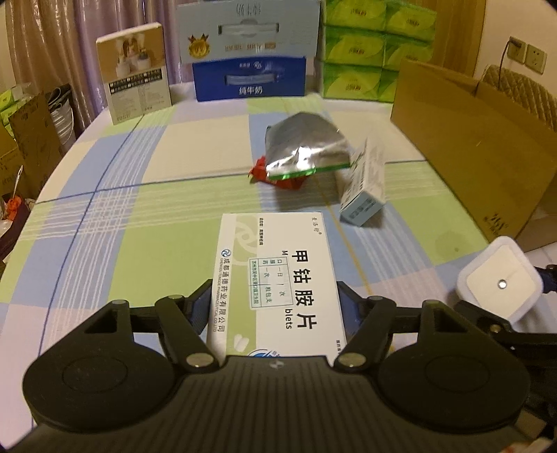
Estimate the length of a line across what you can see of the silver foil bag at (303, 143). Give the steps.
True size ≈ 8.3 cm
Endpoints: (264, 151), (344, 136)
Size in pixels = √((344 - 264)² + (151 - 136)²) = 81 px
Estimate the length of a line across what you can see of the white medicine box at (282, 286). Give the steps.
True size ≈ 6.7 cm
Endpoints: (212, 284), (336, 288)
Size in pixels = √((336 - 212)² + (288 - 284)²) = 124 px
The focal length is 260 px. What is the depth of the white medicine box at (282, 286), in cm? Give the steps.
Depth = focal length · true size / size in pixels = 260 · 6.7 / 124 = 14.0 cm
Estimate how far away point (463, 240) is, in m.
0.23
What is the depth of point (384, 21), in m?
0.38
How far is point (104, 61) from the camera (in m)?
0.33
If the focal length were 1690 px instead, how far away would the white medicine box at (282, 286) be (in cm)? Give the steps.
Depth = focal length · true size / size in pixels = 1690 · 6.7 / 124 = 91.3 cm
